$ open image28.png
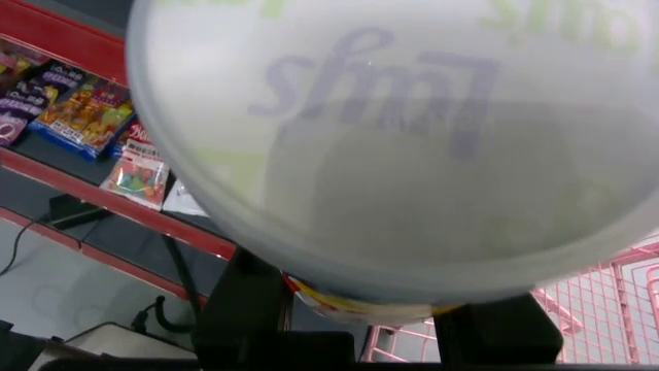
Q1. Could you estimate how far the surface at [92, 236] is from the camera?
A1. around 100.6 cm

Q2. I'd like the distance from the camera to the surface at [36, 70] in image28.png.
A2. around 76.4 cm

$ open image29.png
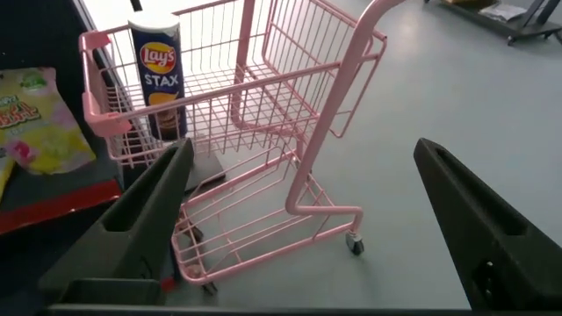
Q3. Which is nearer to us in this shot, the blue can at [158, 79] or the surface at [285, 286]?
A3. the blue can at [158, 79]

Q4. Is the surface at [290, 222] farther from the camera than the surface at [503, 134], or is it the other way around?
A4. the surface at [503, 134]

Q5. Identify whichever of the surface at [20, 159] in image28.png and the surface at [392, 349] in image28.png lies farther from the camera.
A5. the surface at [392, 349] in image28.png

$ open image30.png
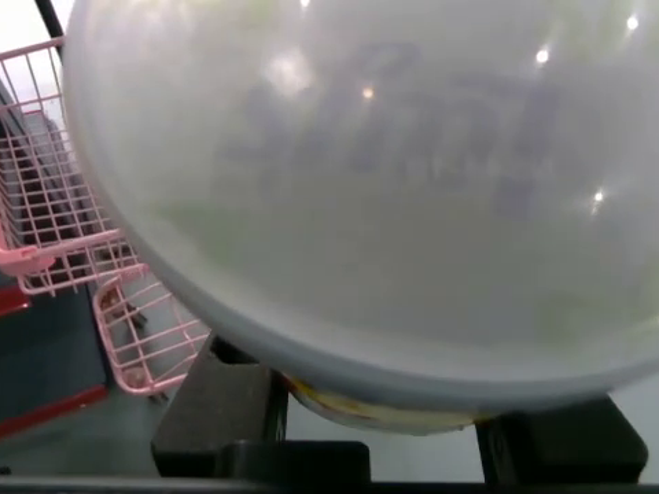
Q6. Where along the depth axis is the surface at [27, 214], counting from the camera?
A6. around 58.1 cm

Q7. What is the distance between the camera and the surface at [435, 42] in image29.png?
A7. around 227.0 cm

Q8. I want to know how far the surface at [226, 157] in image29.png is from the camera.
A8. around 129.8 cm

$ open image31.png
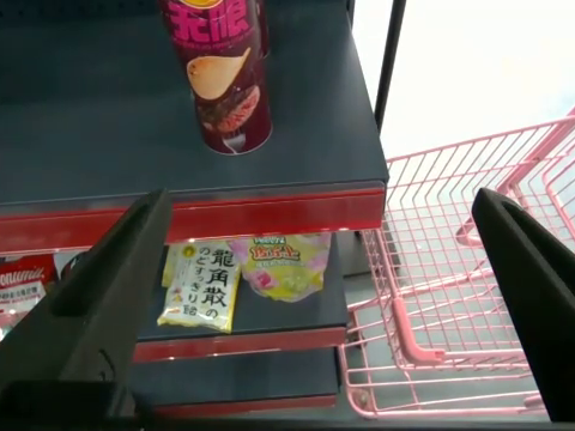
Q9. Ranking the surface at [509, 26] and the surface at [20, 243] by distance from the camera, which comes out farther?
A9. the surface at [509, 26]

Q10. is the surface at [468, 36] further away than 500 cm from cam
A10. no

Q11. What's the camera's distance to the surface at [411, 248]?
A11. around 126.6 cm

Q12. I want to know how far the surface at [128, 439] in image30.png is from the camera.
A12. around 102.5 cm

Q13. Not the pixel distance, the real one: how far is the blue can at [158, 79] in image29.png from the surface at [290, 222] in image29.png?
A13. around 78.5 cm

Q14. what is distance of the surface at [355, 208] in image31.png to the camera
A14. around 33.3 cm

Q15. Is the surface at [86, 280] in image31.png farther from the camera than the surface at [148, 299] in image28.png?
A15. no

